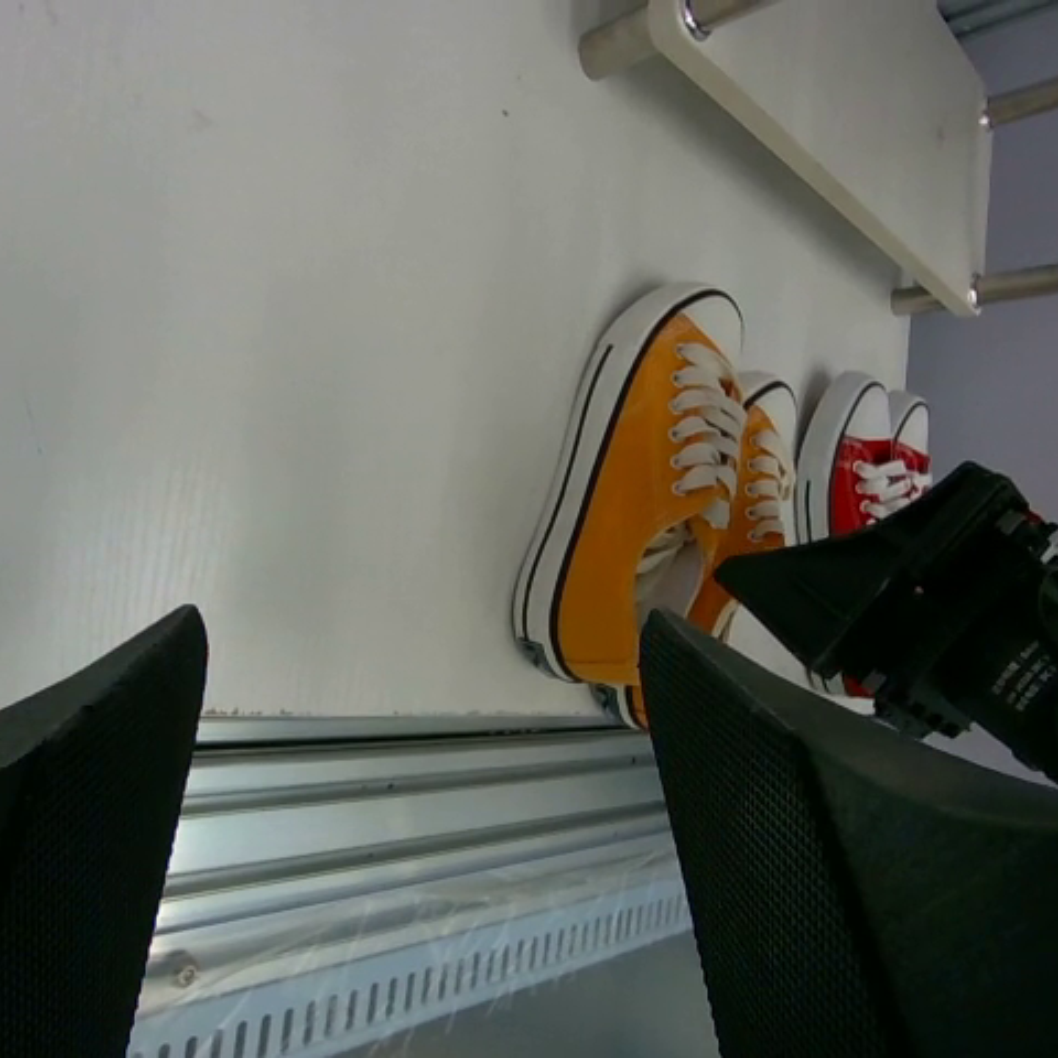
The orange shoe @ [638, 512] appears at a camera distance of 43.3 cm.
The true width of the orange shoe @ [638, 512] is 9.1 cm.
